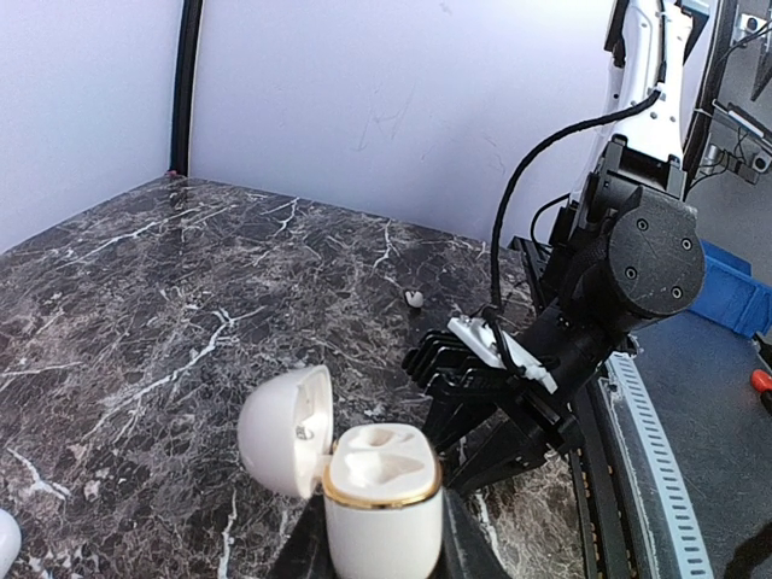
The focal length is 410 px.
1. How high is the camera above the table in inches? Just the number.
9.5
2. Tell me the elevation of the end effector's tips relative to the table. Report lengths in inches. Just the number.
5.9
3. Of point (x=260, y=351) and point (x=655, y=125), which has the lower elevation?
point (x=260, y=351)
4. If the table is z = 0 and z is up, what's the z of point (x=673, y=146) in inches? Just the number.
9.9
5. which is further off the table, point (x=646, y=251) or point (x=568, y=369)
point (x=646, y=251)
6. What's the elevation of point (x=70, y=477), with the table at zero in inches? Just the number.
0.0
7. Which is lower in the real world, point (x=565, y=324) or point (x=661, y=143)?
point (x=565, y=324)
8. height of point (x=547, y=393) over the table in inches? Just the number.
3.8
